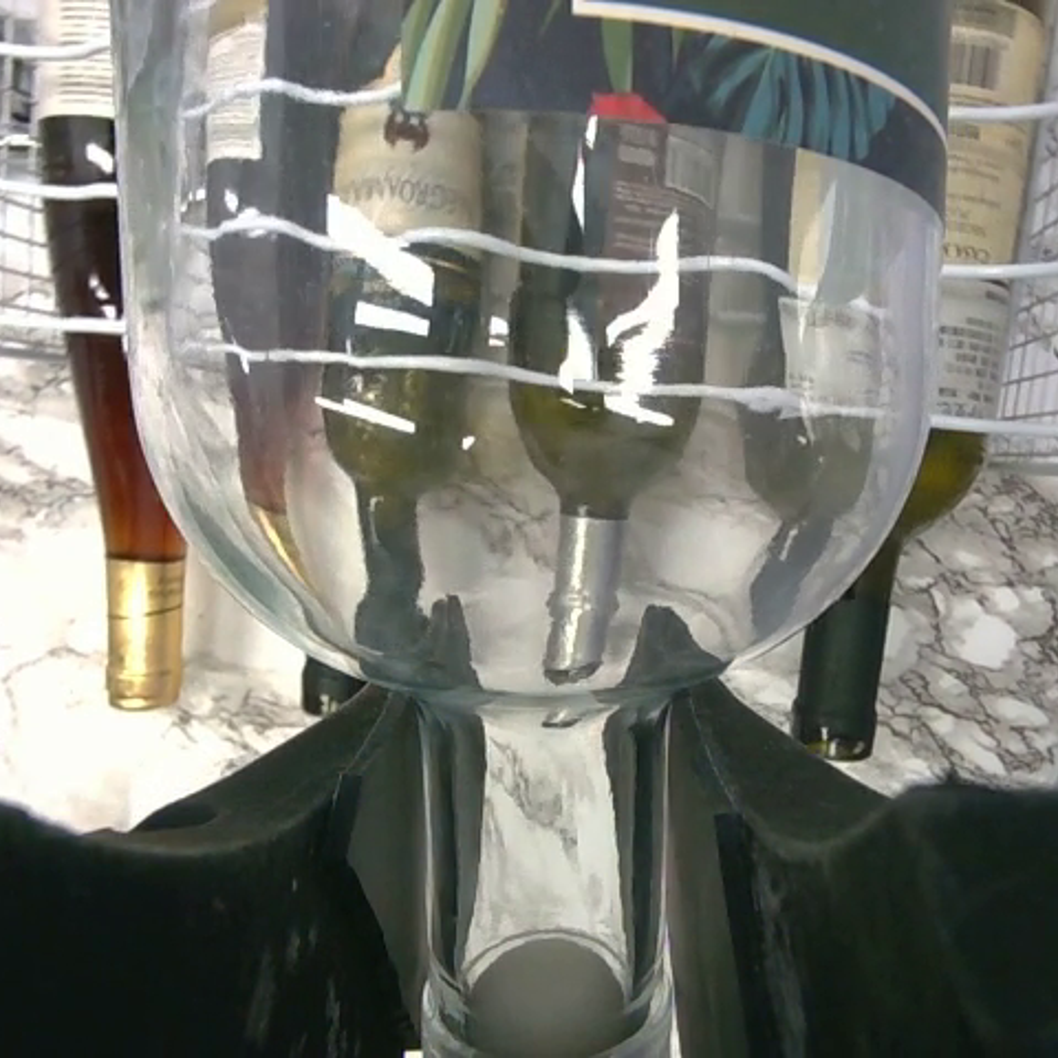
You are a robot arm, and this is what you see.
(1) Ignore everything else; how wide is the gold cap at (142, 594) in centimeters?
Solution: 2.8 centimetres
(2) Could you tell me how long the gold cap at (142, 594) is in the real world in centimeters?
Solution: 6.1 centimetres
